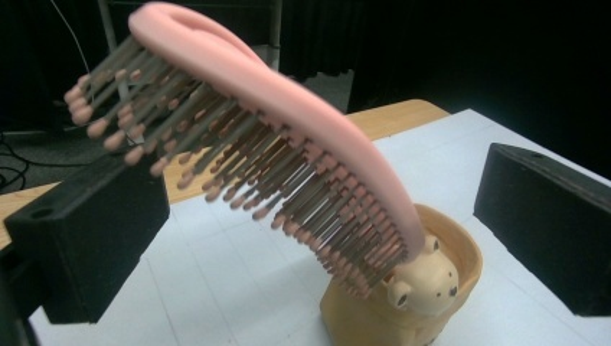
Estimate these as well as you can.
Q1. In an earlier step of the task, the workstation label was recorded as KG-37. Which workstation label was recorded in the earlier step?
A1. The recorded workstation label was KG-37.

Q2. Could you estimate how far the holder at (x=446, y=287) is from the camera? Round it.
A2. 13 centimetres

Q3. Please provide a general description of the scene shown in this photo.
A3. A pink hairbrush with dark bristles stands at an angle above a beige container decorated with an animal figure. The container rests on a white surface with a wooden edge visible behind it, and two black gripper jaws appear at the left and right. The background is dark.

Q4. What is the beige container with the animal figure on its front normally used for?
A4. It is normally used for holding small items.

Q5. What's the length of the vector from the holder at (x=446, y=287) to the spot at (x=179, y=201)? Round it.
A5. 24 centimetres

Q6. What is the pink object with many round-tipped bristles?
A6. A hairbrush

